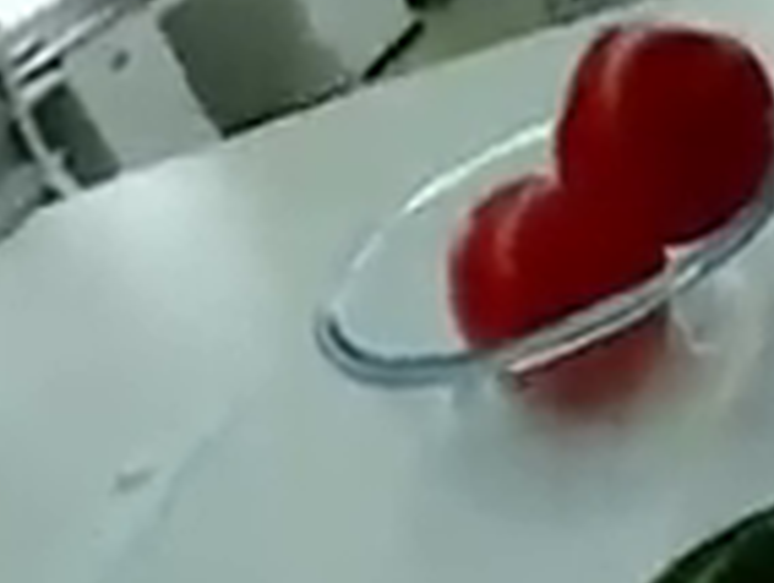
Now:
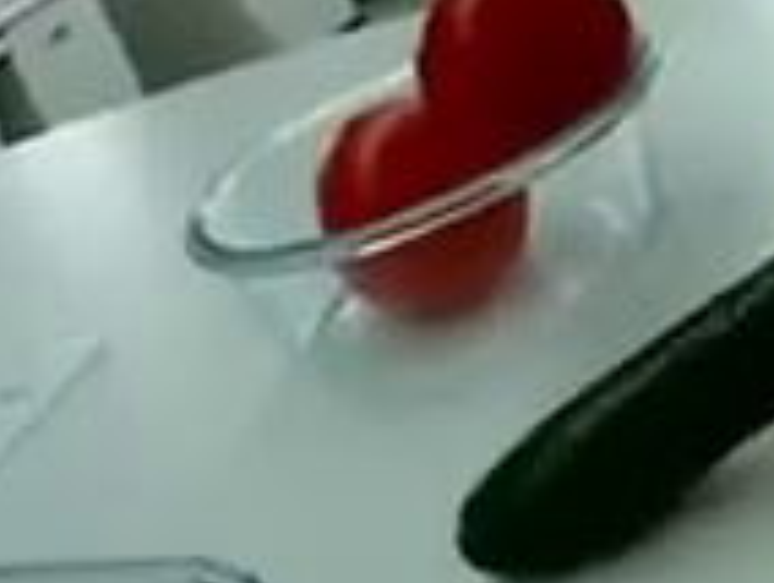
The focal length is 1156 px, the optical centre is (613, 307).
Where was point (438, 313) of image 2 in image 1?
[582, 398]
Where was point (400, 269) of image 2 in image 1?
[554, 374]
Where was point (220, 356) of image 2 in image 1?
[353, 443]
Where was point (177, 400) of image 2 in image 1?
[313, 492]
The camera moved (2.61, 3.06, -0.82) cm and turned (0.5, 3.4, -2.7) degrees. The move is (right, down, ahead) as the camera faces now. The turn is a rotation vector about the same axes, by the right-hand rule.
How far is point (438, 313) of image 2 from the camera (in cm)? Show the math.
In image 1: (582, 398)
Lens distortion: small
Without the rotation = (582, 398) rotated by (-0.5, -3.4, 2.7) degrees = (509, 405)
Parallax in y = 405 - 313 = 92 px
Pixels from centre = 405 - 307 = 98 px
Depth = (focal length · move down - pixels from centre · move ahead) / parallax = (1156 · 3.06 - 98 · (-0.82)) / 92 = (3537.36 - (-80.36)) / 92 = 3617.72 / 92 = 39.3 cm
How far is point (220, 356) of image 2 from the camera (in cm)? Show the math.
In image 1: (353, 443)
Lens distortion: too large to triangulate
Estimated depth ≈ 42.5 cm
